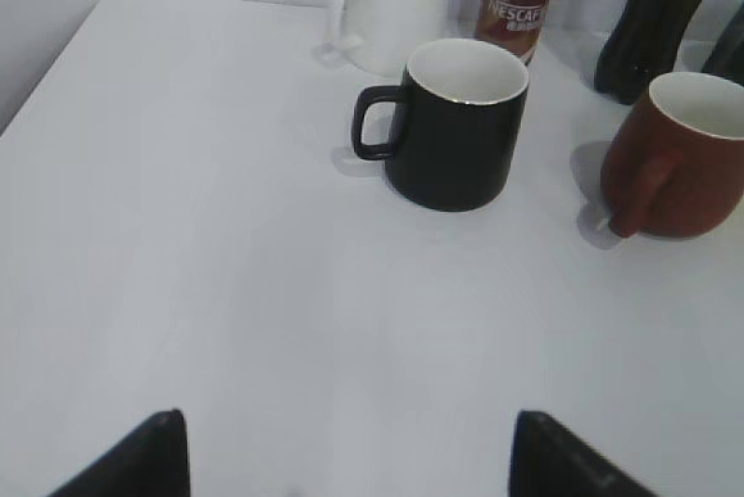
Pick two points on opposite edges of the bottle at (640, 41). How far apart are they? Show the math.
Actual size ≈ 5.3 cm
Opposite edges: (615, 29), (675, 58)
Size in pixels = √((675 − 615)² + (58 − 29)²) = 67 px
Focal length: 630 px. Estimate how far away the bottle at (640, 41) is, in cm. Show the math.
Depth = focal length × actual size / size in pixels = 630 × 5.3 / 67 = 49.8 cm
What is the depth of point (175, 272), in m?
0.386
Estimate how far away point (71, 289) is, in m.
0.373
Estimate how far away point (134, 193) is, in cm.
43.4
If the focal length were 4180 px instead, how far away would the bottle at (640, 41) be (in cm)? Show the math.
Depth = focal length × actual size / size in pixels = 4180 × 5.3 / 67 = 330.7 cm
